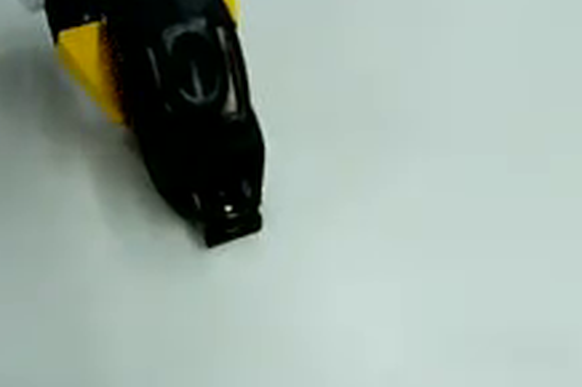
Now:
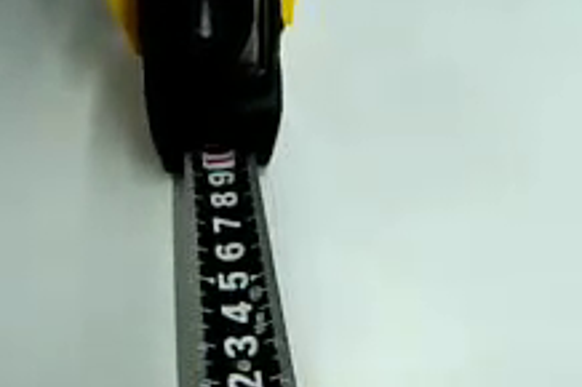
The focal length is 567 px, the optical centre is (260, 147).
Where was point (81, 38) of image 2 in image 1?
[53, 117]
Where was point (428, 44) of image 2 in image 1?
[360, 53]
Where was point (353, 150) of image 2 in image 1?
[327, 161]
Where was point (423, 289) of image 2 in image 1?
[418, 256]
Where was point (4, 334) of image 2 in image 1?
out of view
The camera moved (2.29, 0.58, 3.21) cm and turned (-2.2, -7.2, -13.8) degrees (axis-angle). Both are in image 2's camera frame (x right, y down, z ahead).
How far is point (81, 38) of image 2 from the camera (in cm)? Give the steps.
Match in image 1: (53, 117)
Lens distortion: too large to triangulate
Estimated depth ≈ 27.0 cm
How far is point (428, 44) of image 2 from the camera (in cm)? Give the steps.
Match in image 1: (360, 53)
Lens distortion: too large to triangulate
Estimated depth ≈ 25.1 cm
